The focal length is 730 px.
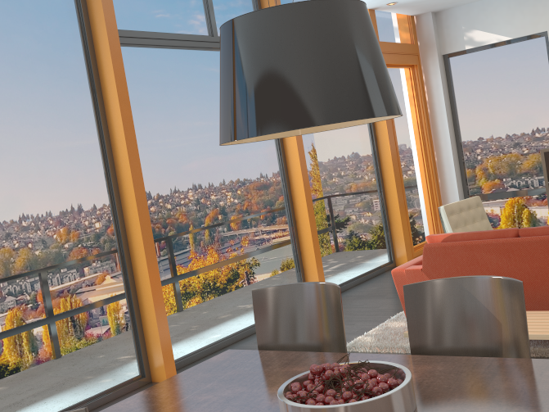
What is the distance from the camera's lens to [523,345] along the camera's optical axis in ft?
8.51

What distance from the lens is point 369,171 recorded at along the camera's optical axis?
8.70m

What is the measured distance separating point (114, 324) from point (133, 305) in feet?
0.68

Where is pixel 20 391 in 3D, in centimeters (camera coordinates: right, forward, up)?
(-165, 477, -121)

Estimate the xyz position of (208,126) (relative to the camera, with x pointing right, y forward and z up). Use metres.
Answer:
(-0.59, 6.47, 0.71)

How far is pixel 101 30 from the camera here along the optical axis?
5.40 metres

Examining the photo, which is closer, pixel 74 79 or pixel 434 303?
pixel 434 303

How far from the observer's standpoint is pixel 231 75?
207cm

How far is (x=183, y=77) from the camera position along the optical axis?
20.6 ft

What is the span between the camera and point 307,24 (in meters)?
1.97

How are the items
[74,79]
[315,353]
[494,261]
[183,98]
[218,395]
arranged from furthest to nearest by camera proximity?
[183,98]
[74,79]
[494,261]
[315,353]
[218,395]

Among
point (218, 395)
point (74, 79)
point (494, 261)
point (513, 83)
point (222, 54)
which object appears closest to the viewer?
point (222, 54)

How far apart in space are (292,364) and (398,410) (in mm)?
839

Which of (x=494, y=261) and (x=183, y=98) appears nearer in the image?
(x=494, y=261)

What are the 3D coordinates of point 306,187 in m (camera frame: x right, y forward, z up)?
(0.32, 7.26, 0.19)

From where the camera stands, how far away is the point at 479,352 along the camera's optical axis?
2773 mm

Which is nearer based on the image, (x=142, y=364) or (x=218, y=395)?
(x=218, y=395)

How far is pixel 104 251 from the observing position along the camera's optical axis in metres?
5.42

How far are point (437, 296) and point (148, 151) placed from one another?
353 cm

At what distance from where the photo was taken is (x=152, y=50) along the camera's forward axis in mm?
6005

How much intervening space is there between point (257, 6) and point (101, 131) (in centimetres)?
248

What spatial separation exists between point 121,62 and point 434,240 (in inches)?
104

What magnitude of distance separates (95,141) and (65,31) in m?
0.82
